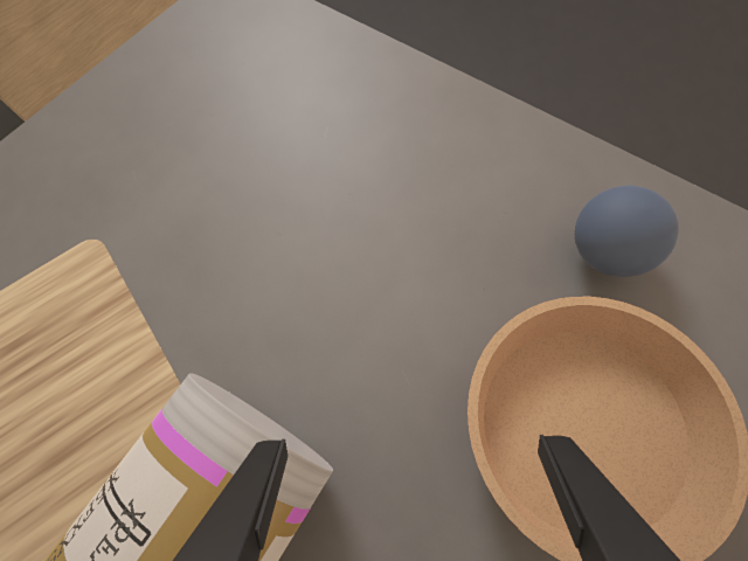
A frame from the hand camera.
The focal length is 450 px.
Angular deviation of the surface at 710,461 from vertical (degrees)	17
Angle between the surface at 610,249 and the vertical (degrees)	27
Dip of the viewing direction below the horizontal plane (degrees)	67
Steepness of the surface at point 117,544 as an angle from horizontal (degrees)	9
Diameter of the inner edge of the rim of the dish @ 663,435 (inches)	4
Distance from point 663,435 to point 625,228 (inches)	4
